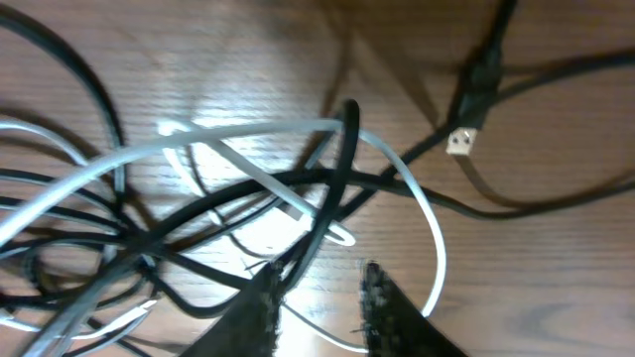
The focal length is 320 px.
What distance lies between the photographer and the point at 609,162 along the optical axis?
0.515 ft

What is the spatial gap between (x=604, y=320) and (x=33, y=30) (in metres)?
0.357

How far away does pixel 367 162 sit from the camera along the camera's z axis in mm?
148

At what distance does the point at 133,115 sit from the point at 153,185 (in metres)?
0.034

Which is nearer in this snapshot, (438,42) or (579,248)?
(438,42)

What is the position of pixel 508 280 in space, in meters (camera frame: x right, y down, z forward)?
(0.119, 0.063, 0.196)

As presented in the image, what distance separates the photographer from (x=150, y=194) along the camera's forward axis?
14.9 cm

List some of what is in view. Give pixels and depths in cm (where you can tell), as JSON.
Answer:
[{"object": "black cord", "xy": [337, 169]}, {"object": "white cord", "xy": [248, 130]}, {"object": "small silver plug", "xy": [458, 141], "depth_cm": 14.1}]

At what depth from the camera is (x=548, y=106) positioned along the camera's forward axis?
0.140 m

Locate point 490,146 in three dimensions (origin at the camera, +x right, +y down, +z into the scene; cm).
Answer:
(8.1, -1.4, 14.8)

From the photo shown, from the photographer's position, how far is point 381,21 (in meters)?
0.119

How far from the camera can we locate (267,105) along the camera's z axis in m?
0.132

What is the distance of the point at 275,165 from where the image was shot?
0.146 metres

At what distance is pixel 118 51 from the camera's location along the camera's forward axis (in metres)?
0.118

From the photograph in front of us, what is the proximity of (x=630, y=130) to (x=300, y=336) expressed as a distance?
21.1 cm

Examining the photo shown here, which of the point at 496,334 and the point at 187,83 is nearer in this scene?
the point at 187,83

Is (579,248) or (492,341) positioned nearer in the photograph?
(579,248)

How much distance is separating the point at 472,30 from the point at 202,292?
185 mm
